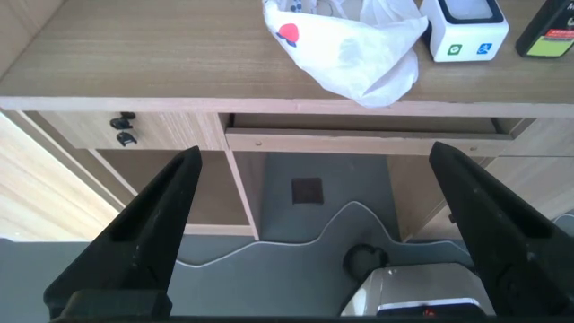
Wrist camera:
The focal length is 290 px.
Less than 20 cm between the lens and the spot at pixel (254, 79)? Answer yes or no.
Answer: no
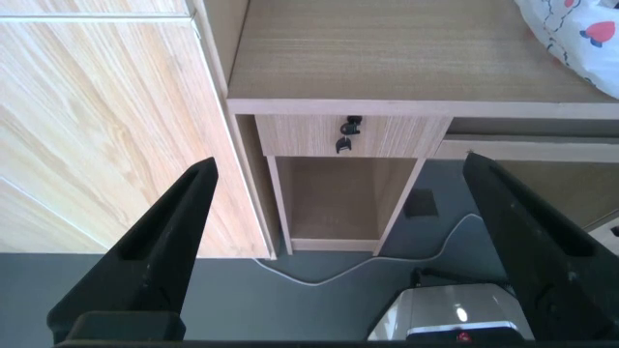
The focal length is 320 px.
Less than 70 cm between the lens and the spot at pixel (338, 34)? Answer yes or no.
Answer: yes
